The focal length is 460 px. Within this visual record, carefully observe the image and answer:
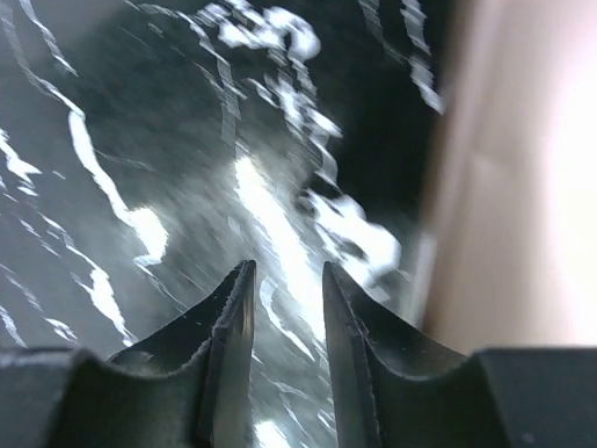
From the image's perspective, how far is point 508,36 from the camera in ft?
0.45

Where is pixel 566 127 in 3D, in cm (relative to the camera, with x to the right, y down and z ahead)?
(8.4, -3.0, 14.2)

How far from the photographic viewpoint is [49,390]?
0.105ft

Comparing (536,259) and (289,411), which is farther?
(289,411)

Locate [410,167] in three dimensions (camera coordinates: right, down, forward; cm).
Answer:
(3.9, -2.0, 15.8)

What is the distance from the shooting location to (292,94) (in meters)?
0.16

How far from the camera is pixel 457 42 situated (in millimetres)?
139

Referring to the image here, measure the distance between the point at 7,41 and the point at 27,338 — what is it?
0.15m

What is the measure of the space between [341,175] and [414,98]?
3.7 cm

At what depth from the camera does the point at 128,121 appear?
0.18m

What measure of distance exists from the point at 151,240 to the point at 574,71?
6.61 inches

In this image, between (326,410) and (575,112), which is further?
(326,410)

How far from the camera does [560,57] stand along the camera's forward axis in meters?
0.13

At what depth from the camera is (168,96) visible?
168 millimetres

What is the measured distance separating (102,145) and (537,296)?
6.99 inches

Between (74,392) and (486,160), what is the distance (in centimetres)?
14.6

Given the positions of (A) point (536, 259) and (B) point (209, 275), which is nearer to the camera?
(A) point (536, 259)

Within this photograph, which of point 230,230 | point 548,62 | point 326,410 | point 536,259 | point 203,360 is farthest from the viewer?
point 326,410

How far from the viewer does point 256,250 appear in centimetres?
18.6

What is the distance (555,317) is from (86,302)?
205 millimetres

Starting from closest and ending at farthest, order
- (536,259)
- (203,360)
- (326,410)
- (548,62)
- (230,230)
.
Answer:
(203,360) → (548,62) → (536,259) → (230,230) → (326,410)

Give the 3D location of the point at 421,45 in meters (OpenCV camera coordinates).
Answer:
(0.039, -0.056, 0.142)

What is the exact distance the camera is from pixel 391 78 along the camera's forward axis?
14.8 cm
